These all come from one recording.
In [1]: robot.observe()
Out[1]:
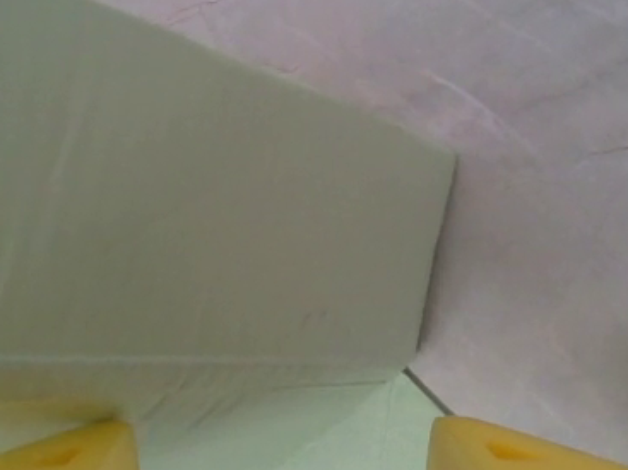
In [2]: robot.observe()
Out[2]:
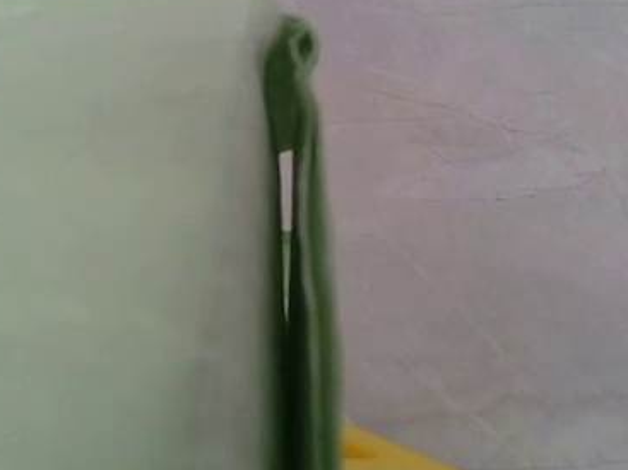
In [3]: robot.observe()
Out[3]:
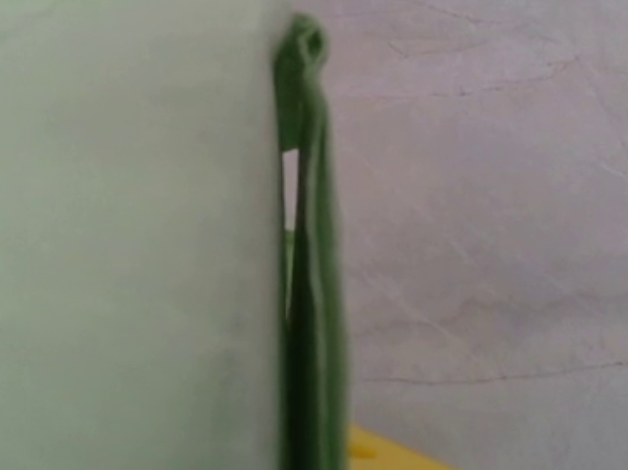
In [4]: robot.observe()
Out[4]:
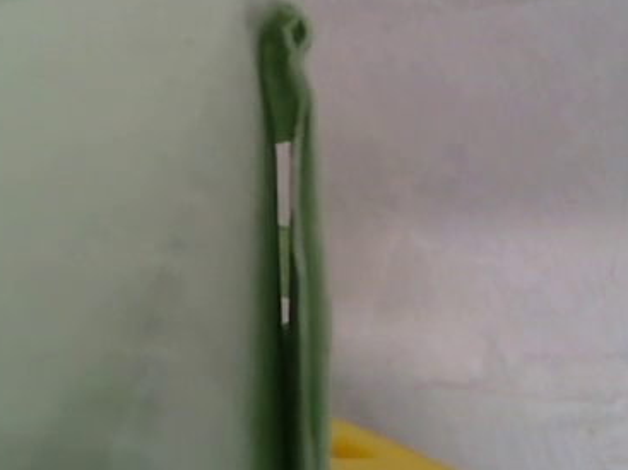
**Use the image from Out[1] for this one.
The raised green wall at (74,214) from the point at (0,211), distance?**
8 mm

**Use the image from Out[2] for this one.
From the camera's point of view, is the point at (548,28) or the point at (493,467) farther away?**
That's the point at (548,28).

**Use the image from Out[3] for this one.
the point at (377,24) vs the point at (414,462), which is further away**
The point at (377,24) is more distant.

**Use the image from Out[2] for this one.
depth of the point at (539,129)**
The camera is 209 mm from the point at (539,129).

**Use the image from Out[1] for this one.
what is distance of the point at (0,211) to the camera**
Approximately 64 mm.

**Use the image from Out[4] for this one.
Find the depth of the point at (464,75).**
Around 171 mm.

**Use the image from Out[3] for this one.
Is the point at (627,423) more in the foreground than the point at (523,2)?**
yes

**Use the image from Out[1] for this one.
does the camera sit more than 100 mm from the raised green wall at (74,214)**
no

